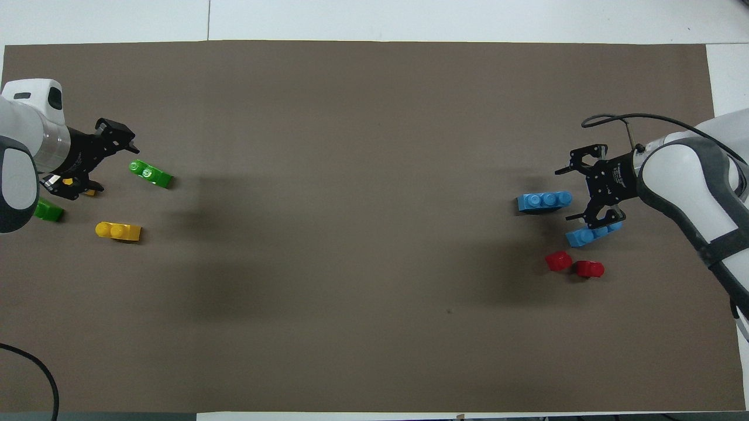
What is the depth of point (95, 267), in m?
0.843
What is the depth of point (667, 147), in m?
0.496
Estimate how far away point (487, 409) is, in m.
0.813
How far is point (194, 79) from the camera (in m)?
0.887
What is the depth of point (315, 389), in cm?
81.5
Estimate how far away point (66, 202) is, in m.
0.858
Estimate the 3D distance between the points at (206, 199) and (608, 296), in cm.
87.2
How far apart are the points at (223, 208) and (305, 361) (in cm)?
36.5
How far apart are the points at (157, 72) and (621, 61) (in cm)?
103.1
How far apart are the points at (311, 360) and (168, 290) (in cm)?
33.2
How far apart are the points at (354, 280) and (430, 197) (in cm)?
24.0
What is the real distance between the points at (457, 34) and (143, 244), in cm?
82.5
